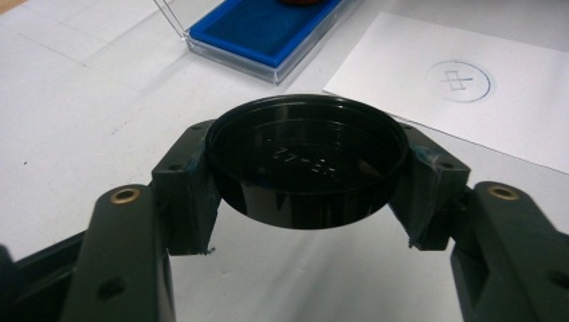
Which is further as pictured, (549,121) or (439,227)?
(549,121)

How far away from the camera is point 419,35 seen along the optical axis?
0.222 m

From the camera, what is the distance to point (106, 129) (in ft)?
0.637

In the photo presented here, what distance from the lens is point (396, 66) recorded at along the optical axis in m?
0.205

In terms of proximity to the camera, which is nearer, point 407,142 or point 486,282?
point 486,282

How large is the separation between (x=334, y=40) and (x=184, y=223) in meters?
0.197

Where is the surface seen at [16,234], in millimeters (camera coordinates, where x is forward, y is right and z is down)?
(156, -145, 39)

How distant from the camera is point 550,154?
0.516 ft

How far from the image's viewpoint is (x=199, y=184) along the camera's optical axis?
81mm

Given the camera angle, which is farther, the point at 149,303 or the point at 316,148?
the point at 316,148

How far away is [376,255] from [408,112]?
0.094 metres

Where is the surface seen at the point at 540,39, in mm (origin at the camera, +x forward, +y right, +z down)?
(209, 184, -88)

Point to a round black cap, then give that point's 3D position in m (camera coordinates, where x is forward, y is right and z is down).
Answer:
(306,157), at (0.105, 0.008, -0.001)

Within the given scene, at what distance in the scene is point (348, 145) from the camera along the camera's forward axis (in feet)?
0.360

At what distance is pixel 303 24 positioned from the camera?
0.716ft

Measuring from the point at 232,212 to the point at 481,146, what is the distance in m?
0.143

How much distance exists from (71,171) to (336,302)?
17.0cm

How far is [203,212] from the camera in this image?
0.274 ft
